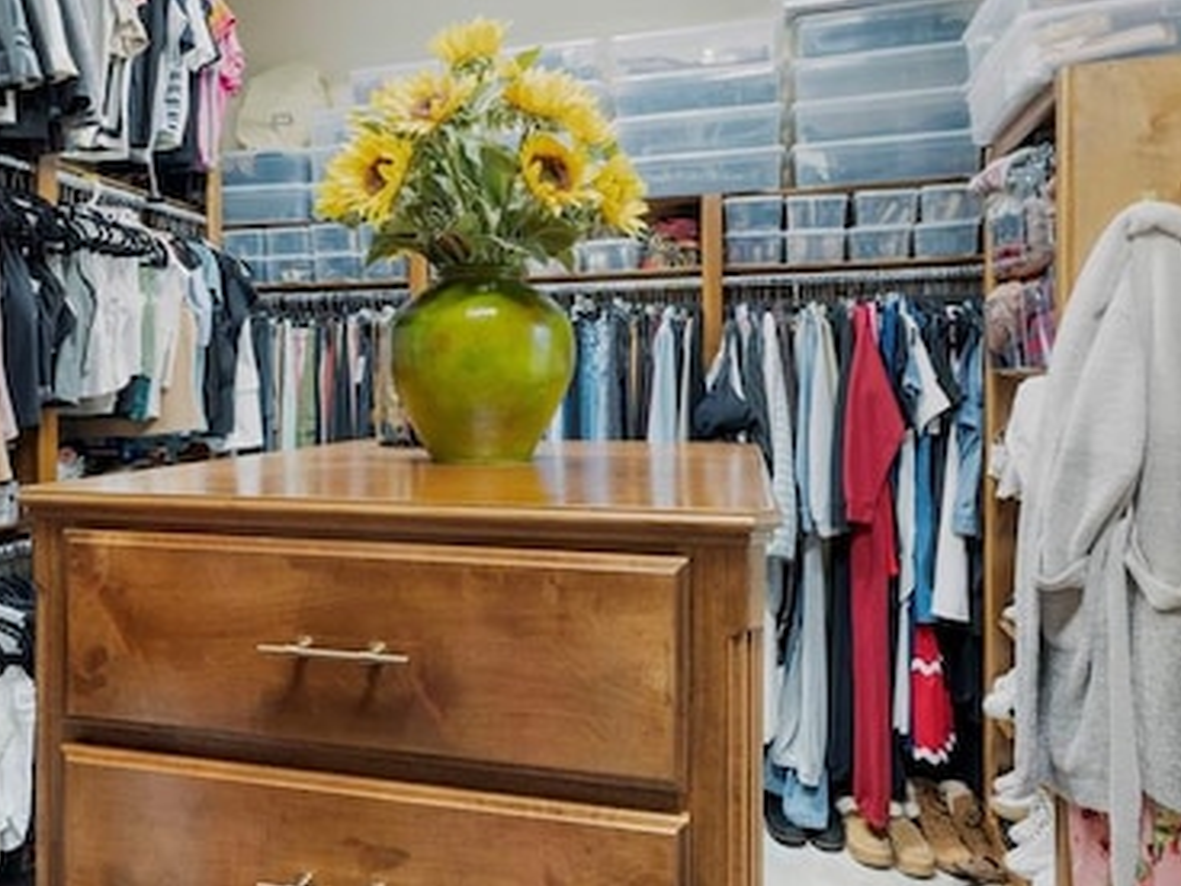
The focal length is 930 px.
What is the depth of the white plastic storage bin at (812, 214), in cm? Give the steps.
Edge pixels: (784, 212), (848, 210)
True size ~ 18.0 cm
Apparent size = sqrt((848 - 784)**2 + (212 - 210)**2) = 64 px
Depth = focal length * true size / apparent size = 930 * 18.0 / 64 = 261.6 cm
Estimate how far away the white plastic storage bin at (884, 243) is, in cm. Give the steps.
Edge pixels: (847, 245), (912, 243)
True size ~ 17.9 cm
Apparent size = sqrt((912 - 847)**2 + (245 - 243)**2) = 65 px
Depth = focal length * true size / apparent size = 930 * 17.9 / 65 = 256.1 cm
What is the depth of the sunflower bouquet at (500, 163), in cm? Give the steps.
Edge pixels: (316, 188), (645, 188)
True size ~ 36.1 cm
Apparent size = 645 - 316 = 329 px
Depth = focal length * true size / apparent size = 930 * 36.1 / 329 = 102.0 cm
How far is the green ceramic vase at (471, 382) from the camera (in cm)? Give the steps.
Edge pixels: (484, 277), (484, 464)
True size ~ 21.0 cm
Apparent size = 464 - 277 = 187 px
Depth = focal length * true size / apparent size = 930 * 21.0 / 187 = 104.4 cm
